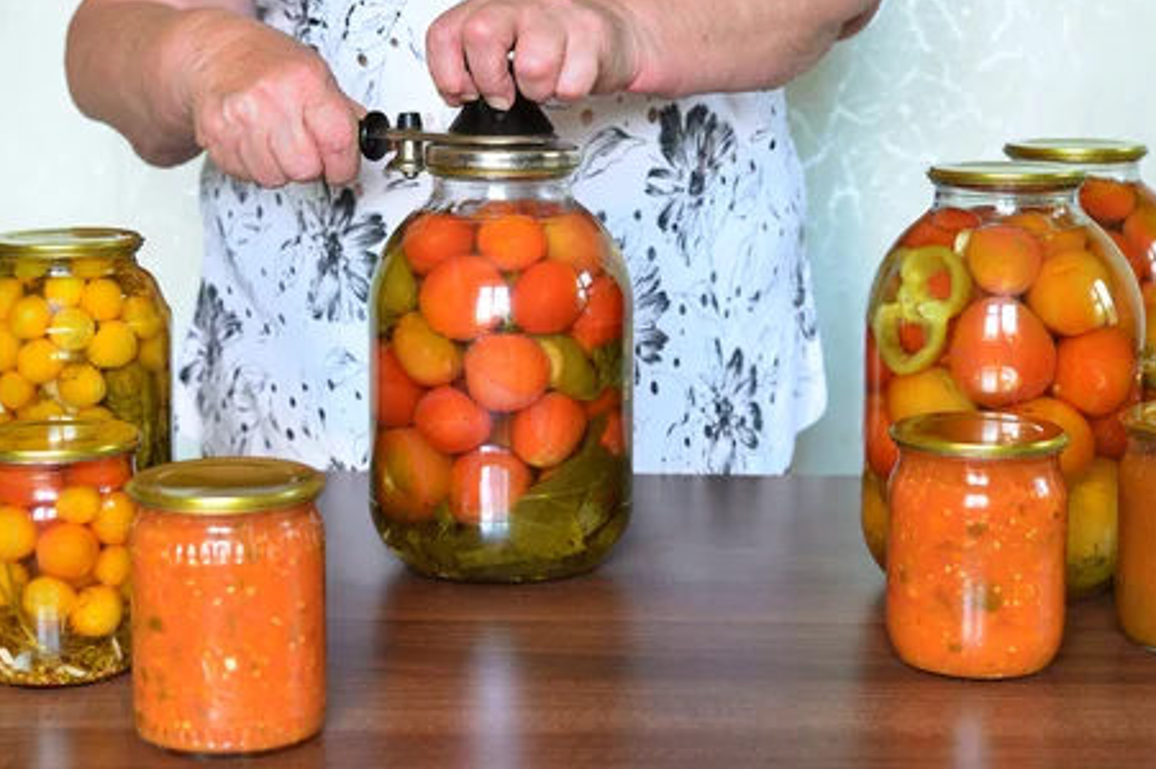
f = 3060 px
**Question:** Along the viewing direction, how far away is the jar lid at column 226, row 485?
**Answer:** Looks like 1.44 m.

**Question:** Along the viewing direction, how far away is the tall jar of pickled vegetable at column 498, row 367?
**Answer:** Looks like 1.58 m.

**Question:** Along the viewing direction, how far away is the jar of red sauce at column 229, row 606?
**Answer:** Looks like 1.41 m.

